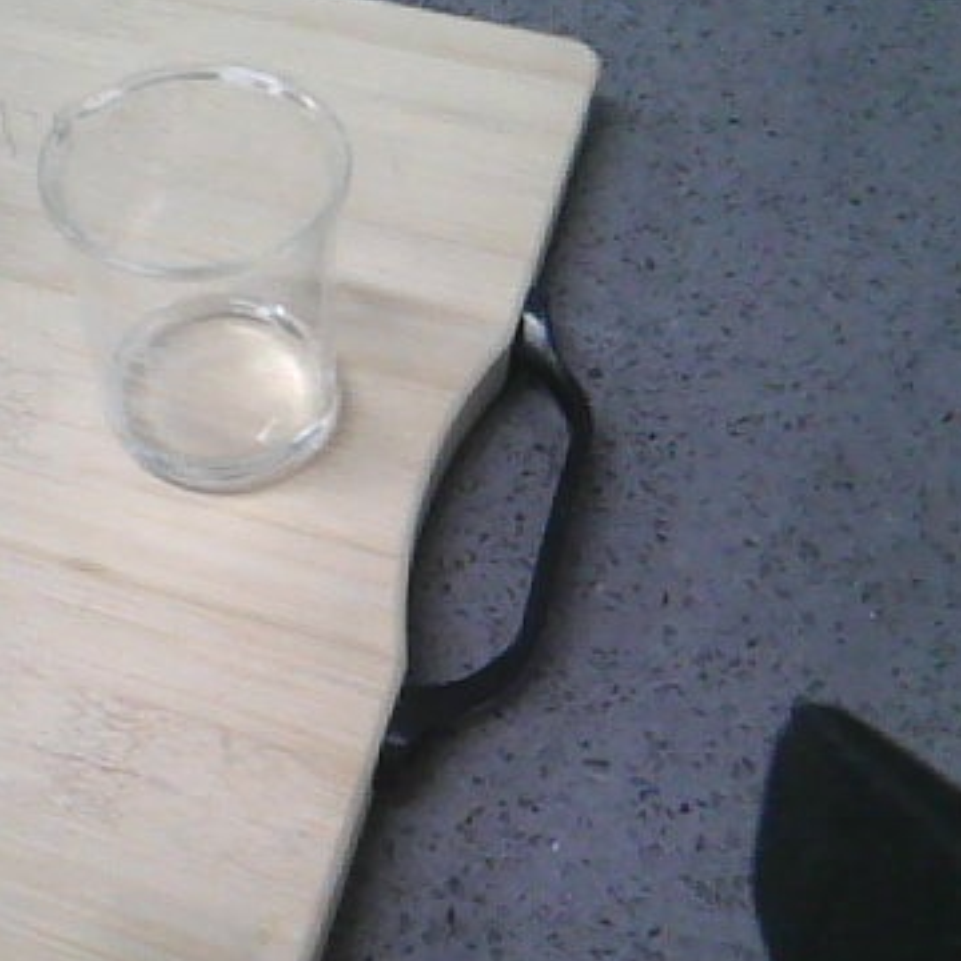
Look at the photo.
**How far to the side of the end effector does the black handle seen at (428, 708) lie (m)? Reply in plain English.**
The off-center distance of the black handle seen at (428, 708) from the gripper centerline is 0.014 metres right.

**How far does the arm still need to advance before the fingertips are even with the black handle seen at (428, 708) (m)? Reply in plain English.**
Only counting the approach direction, the black handle seen at (428, 708) is forward of the fingertip plane by 0.092 metres.

